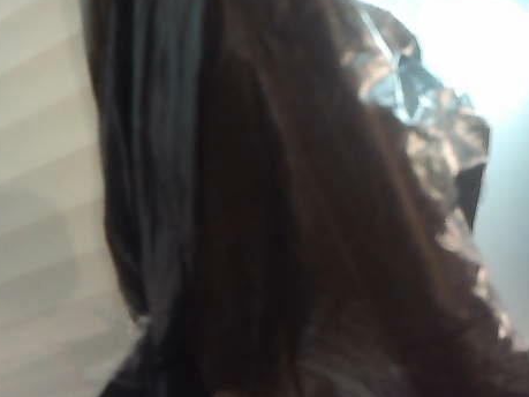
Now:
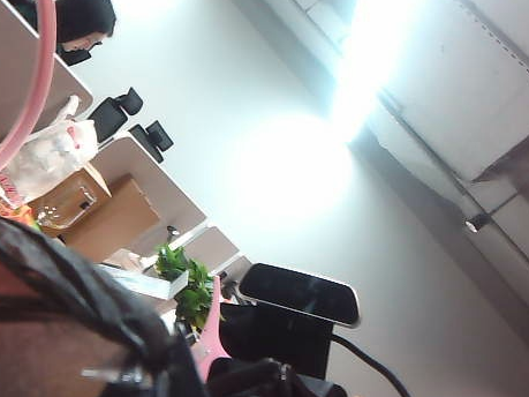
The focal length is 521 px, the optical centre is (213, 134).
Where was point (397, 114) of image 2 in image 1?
out of view
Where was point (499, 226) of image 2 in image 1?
out of view
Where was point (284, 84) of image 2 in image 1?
out of view
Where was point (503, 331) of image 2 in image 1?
out of view
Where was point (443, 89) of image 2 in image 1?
out of view
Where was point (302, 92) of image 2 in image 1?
out of view
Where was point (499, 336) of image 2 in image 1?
out of view
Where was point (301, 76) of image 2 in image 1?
out of view
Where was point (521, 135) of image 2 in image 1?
out of view
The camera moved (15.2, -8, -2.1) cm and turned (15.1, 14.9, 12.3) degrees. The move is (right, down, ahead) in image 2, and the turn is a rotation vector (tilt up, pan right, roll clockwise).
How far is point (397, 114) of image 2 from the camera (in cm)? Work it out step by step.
Same point in image 1: out of view, so can't triangulate
Estimated depth ≈ 435.8 cm
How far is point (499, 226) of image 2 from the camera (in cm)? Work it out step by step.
Same point in image 1: out of view, so can't triangulate
Estimated depth ≈ 429.0 cm
